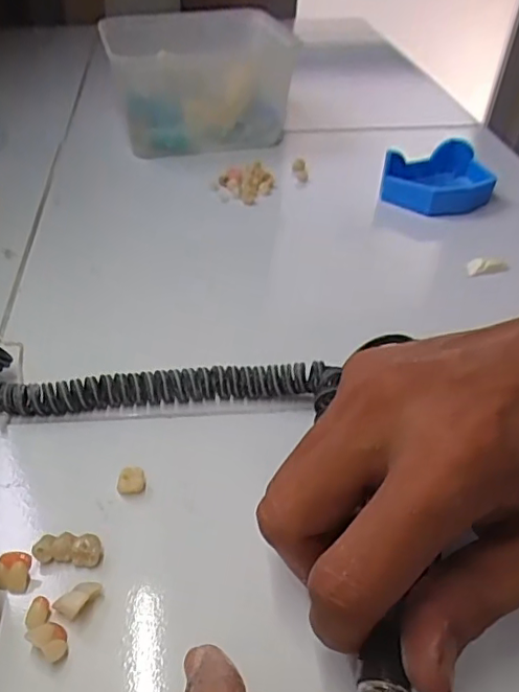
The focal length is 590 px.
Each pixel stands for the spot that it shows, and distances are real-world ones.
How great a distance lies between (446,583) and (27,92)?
1.097 m

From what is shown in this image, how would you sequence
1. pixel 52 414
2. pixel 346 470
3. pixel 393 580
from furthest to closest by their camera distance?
pixel 52 414 > pixel 346 470 > pixel 393 580

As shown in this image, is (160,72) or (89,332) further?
(89,332)

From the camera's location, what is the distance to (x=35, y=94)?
1063 mm

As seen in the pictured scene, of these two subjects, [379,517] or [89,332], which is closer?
[379,517]

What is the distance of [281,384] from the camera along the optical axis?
0.961 ft

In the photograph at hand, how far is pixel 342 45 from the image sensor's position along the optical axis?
120.2cm

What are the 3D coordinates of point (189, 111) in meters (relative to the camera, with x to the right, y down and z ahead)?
(-0.063, -0.185, 0.568)

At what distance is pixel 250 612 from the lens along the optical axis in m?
0.201

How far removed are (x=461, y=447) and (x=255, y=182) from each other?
1.251ft

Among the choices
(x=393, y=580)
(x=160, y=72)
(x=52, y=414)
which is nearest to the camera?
(x=393, y=580)

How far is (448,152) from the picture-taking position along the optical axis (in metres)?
0.528

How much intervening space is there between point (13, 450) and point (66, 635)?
107mm

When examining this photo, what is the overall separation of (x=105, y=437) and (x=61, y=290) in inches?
18.21

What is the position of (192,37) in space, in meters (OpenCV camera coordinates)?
(-0.069, -0.273, 0.651)

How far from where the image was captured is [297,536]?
0.607 ft

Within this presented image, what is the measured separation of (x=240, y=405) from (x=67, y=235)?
0.431 meters

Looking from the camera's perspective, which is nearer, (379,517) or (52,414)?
(379,517)

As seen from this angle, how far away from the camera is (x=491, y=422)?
0.545 feet

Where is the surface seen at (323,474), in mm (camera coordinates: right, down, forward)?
(20, 42, 184)

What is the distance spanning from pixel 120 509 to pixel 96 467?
30mm

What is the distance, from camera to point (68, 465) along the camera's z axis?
0.851 feet

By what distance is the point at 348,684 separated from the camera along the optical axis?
17.8cm
